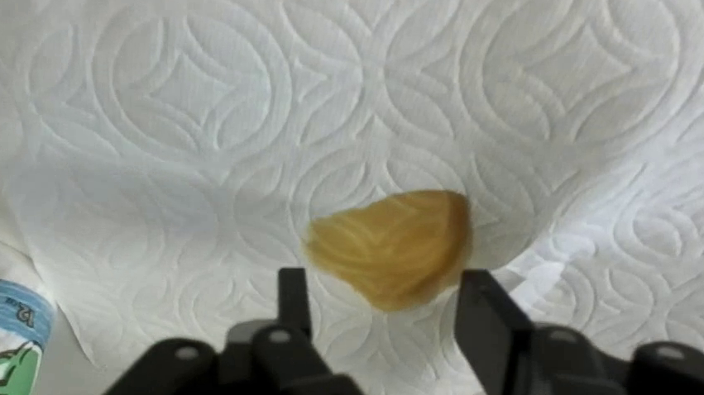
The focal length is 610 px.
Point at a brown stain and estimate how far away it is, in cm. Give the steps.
Position in the image: (393, 245)
Edges: (330, 274), (471, 229)
Apparent size = sqrt((471 - 330)^2 + (274 - 229)^2) = 148 px
Real size: about 5.2 cm
Depth = focal length * real size / apparent size = 610 * 5.2 / 148 = 21.4 cm
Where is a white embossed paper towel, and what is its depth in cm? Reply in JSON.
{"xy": [198, 100], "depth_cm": 18.5}
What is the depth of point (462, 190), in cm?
19.6
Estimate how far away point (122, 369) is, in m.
0.29
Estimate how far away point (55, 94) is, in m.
0.19
